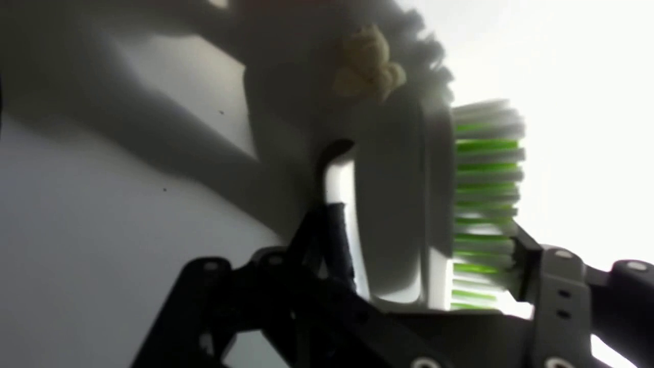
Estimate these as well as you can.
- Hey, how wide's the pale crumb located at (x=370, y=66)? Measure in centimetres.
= 2.2
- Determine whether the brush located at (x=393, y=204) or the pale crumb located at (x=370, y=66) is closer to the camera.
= pale crumb
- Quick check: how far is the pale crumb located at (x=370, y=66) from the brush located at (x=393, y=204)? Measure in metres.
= 0.057
